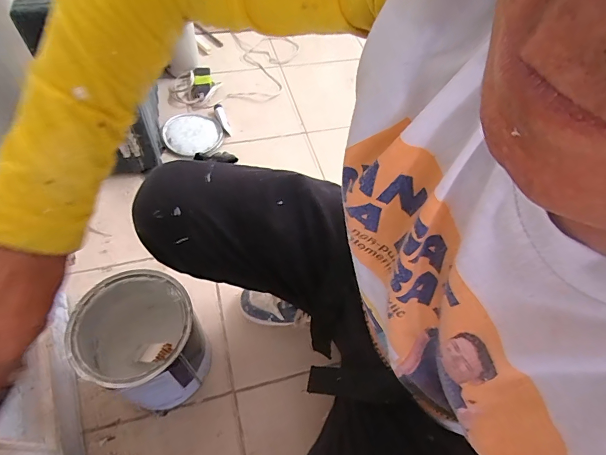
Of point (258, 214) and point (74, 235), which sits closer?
point (74, 235)

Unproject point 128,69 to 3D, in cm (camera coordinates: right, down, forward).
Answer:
(-12.7, -11.5, 27.4)

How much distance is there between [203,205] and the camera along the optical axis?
42.7 centimetres

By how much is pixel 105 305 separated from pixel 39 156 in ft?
1.493

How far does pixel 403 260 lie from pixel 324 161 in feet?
2.924

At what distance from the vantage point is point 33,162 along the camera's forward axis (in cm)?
24.4

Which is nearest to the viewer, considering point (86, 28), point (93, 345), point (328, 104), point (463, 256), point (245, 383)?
point (463, 256)

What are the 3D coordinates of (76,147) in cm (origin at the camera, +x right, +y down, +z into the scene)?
(-15.6, -5.5, 25.8)

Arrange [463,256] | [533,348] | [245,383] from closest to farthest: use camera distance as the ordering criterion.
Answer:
[533,348], [463,256], [245,383]

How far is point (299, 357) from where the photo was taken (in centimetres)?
70.8

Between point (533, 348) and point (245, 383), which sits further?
point (245, 383)

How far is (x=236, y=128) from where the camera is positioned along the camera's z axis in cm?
104.6

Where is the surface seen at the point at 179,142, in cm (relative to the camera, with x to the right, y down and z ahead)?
(-33.0, -22.5, 99.7)

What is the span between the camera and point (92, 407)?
64.5 cm

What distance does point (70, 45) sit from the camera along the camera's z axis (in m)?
0.246

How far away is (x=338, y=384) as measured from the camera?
45.2 centimetres

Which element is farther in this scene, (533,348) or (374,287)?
(374,287)

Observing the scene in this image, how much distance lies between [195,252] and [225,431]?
0.384 meters

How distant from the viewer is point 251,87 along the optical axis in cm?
116.1

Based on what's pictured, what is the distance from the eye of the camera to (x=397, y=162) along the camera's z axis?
22.9 centimetres

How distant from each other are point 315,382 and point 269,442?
24.7 cm

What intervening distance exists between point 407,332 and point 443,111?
0.538ft

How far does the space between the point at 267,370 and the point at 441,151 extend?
23.40 inches
